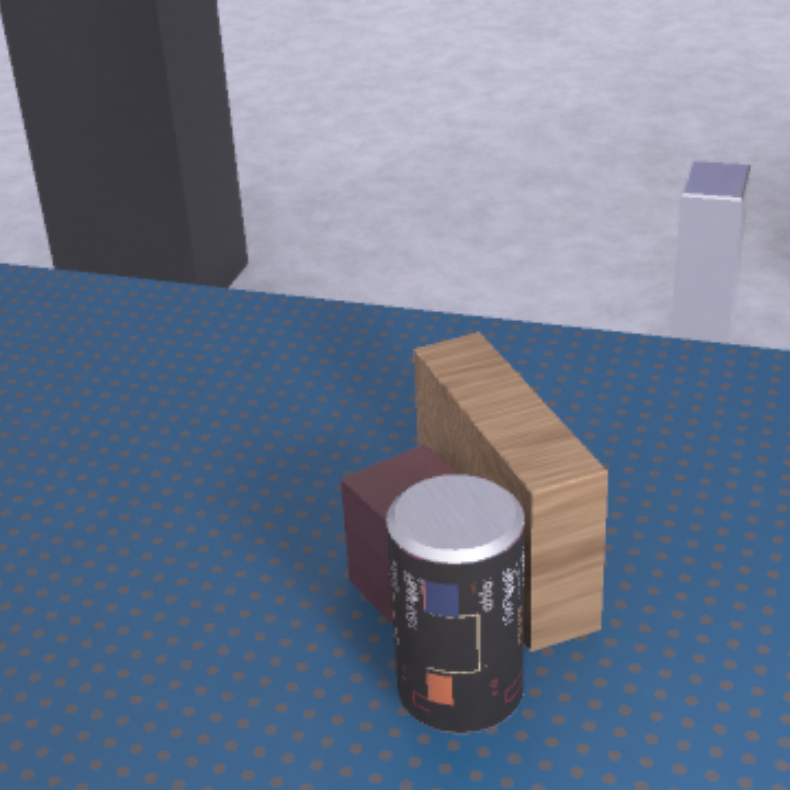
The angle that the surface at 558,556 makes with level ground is 90°.
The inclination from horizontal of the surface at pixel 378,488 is 0°.
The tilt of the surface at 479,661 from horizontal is 90°.
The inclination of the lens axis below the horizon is 34°.
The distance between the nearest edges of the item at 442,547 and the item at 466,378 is 1.5 cm.
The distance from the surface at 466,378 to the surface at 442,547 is 16.2 cm.
